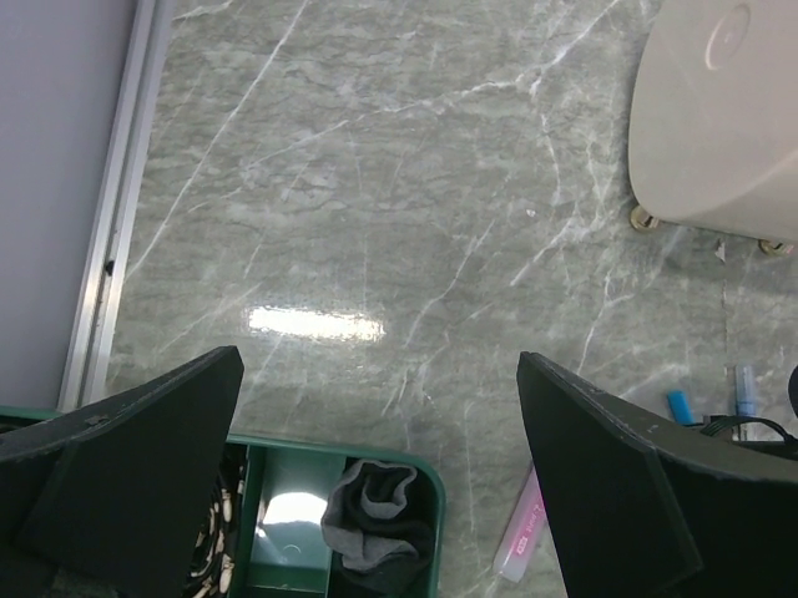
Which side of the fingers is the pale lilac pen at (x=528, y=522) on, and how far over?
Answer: Right by 10.4 cm.
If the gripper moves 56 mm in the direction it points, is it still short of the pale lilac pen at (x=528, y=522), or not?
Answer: No.
